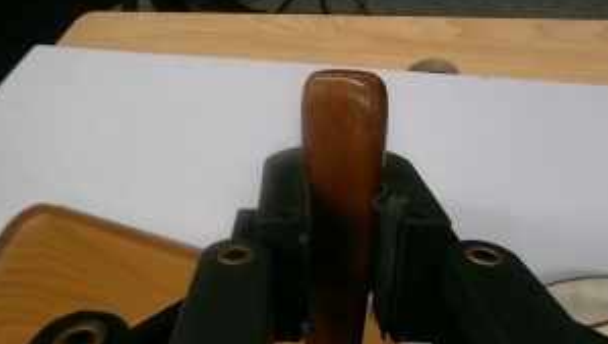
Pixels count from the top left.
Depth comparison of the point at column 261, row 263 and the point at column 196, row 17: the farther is the point at column 196, row 17.
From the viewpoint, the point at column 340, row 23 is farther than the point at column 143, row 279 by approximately 149 mm.
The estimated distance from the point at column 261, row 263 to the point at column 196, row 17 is 580 mm.
